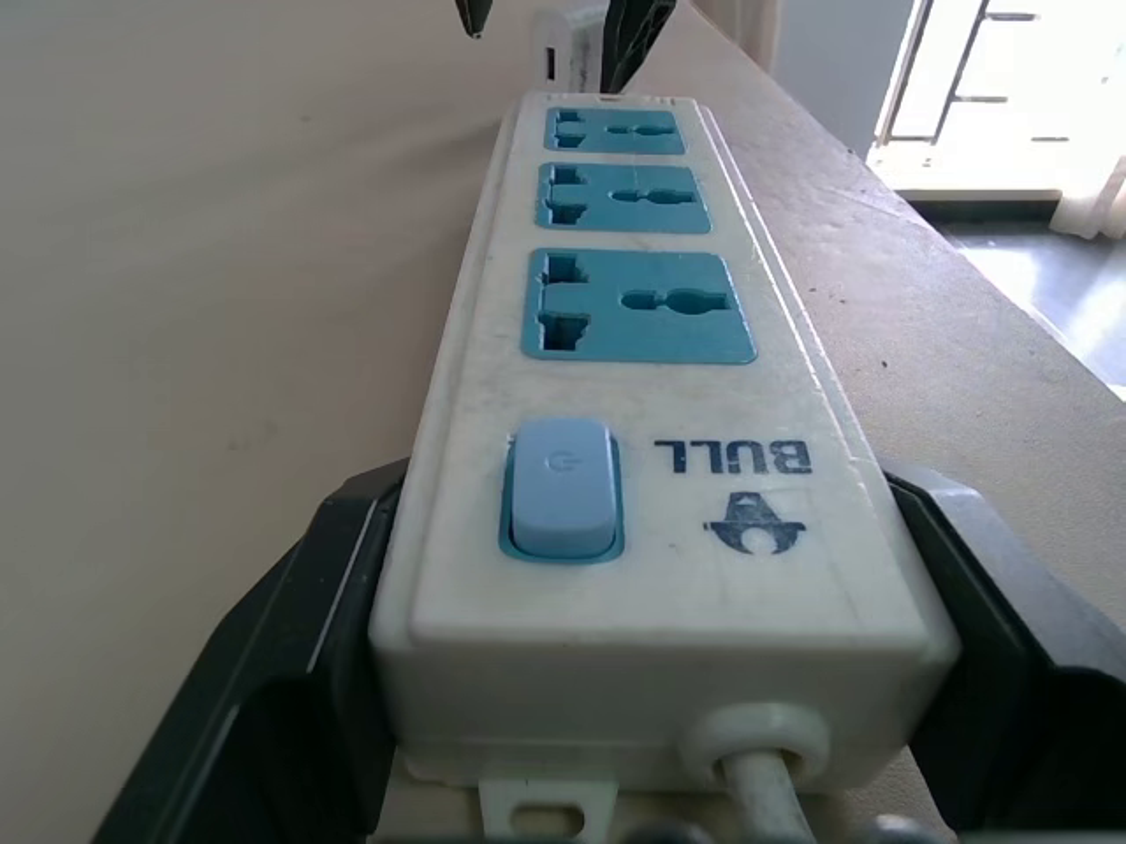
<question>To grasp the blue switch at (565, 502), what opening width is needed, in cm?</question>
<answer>1.1</answer>
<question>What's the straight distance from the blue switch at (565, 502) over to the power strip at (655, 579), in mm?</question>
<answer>12</answer>
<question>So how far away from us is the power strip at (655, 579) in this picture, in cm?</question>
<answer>6.7</answer>
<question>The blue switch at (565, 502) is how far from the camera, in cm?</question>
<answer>7.0</answer>
